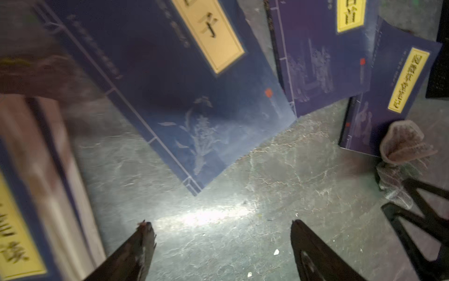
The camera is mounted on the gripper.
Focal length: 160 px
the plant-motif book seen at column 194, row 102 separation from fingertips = 103 mm
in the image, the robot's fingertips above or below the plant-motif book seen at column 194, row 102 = below
